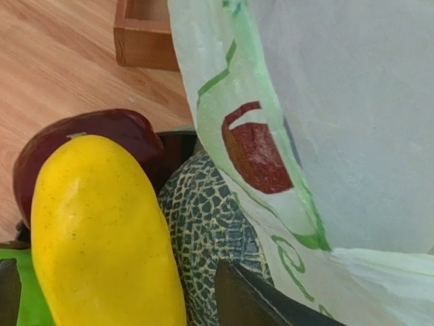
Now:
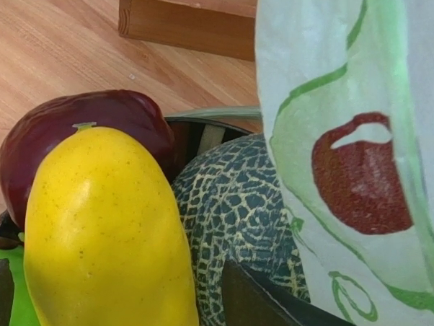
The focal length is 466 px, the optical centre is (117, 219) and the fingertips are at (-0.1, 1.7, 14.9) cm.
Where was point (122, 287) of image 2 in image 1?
[109, 263]
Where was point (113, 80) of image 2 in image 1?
[114, 103]
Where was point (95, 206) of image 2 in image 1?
[82, 196]
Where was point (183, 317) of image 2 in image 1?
[165, 289]
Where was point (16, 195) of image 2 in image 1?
[27, 202]
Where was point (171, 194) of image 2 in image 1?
[149, 186]
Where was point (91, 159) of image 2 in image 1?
[78, 159]
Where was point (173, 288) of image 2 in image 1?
[154, 263]
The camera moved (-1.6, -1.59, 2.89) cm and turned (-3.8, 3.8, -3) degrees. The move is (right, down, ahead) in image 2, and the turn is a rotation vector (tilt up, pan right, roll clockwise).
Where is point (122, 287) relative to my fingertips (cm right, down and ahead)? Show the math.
Match in image 1: (109, 263)
Lens distortion: small
Without the rotation = (109, 263) rotated by (3.8, -3.8, 3) degrees = (77, 231)
Parallax in y = 231 - 287 = -56 px
Pixels from centre = 231 - 219 = 12 px
Depth = (focal length * move down - pixels from centre * move ahead) / parallax = (466 * (-1.59) - 12 * 2.89) / (-56) = (-740.94 - 34.68) / (-56) = -775.62 / (-56) = 13.9 cm
Right of the camera = (x - centre x) * depth / focal length = (122 - 117) * 13.9 / 466 = 0.1 cm
Down from the camera = (y - centre y) * depth / focal length = (287 - 219) * 13.9 / 466 = 2.0 cm
Offset = (right, down, depth) - fingertips = (0.1, 2.0, 13.9) - (-0.1, 1.7, 14.9) = (0.2, 0.3, -1.0) cm
Between the fingers? yes
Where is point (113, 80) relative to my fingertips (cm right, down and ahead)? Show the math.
Match in image 1: (114, 103)
Lens distortion: small
Without the rotation = (114, 103) rotated by (3.8, -3.8, 3) degrees = (90, 68)
Parallax in x = 90 - 113 = -23 px
Pixels from centre = 90 - 117 = -27 px
Depth = (focal length * move right - pixels from centre * move ahead) / parallax = (466 * (-1.6) - (-27) * 2.89) / (-23) = (-745.6 - (-78.03)) / (-23) = -667.57 / (-23) = 29.0 cm
Right of the camera = (x - centre x) * depth / focal length = (113 - 117) * 29.0 / 466 = -0.2 cm
Down from the camera = (y - centre y) * depth / focal length = (80 - 219) * 29.0 / 466 = -8.7 cm
Offset = (right, down, depth) - fingertips = (-0.2, -8.7, 29.0) - (-0.1, 1.7, 14.9) = (-0.1, -10.4, 14.1) cm
Between the fingers? no
